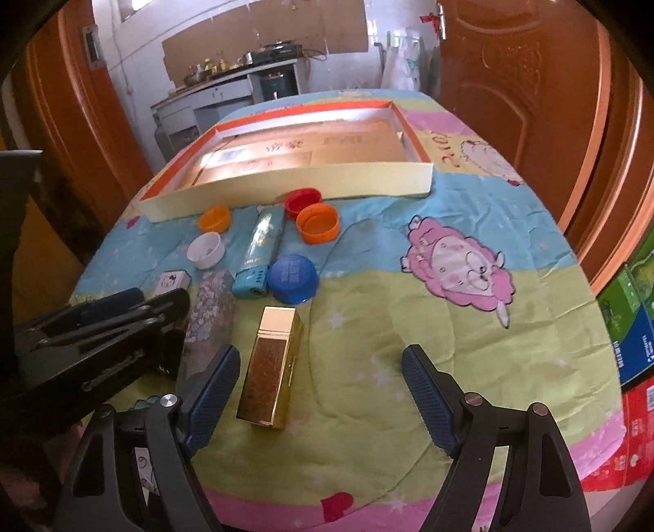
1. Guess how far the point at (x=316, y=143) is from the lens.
Its depth is about 27.6 cm.
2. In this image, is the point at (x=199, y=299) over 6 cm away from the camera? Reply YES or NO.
YES
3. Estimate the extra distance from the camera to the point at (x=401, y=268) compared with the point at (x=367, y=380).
Just about 3.8 cm.
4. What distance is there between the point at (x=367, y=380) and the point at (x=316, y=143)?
My estimate is 27.2 cm.
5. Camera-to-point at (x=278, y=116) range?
33.5 cm.
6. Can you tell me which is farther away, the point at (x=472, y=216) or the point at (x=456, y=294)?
The point at (x=472, y=216) lies farther out.
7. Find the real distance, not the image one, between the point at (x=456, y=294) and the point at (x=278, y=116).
I get 36.6 cm.
